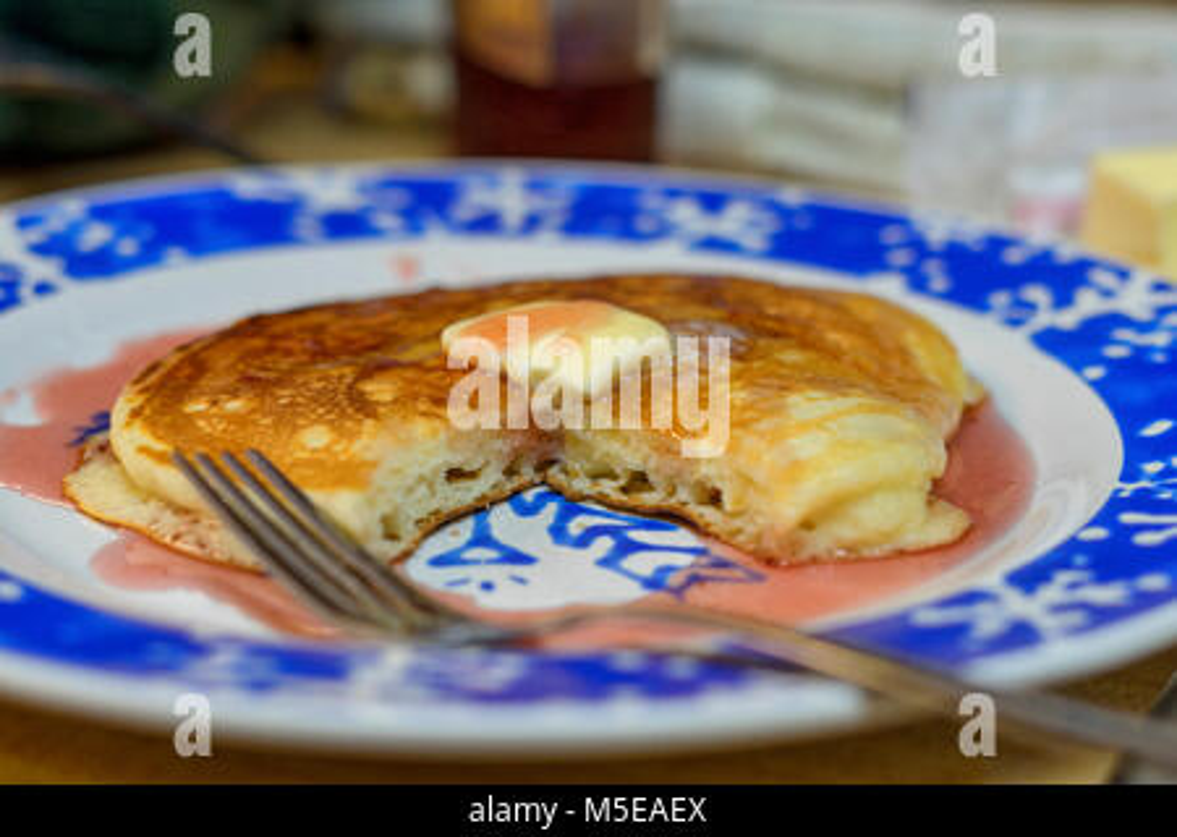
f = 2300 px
Distance (the fork tines at 307,545, the point at 738,712) = 8.2 cm
more distant: the point at 1149,404 or the fork tines = the point at 1149,404
the point at 670,213 distance from the point at 597,589 = 17.6 cm
estimated depth of the point at 738,712 = 30.4 cm
distance from camera to the point at 597,589 = 36.8 cm
